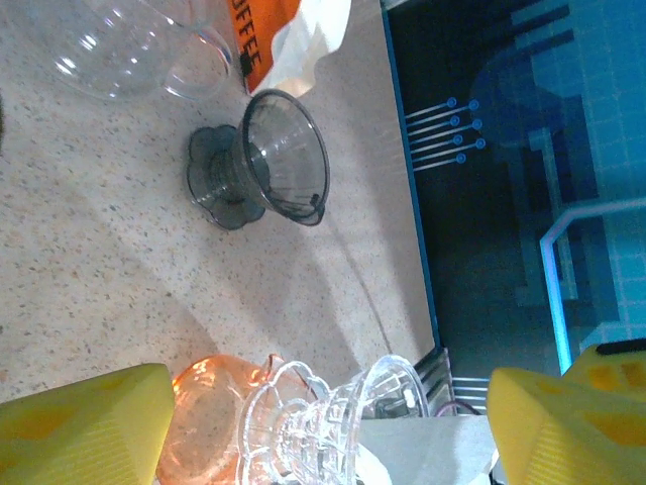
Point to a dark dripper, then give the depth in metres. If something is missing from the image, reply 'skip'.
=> (264, 163), 0.359 m
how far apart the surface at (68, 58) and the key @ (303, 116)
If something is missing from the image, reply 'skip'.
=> skip
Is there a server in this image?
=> Yes
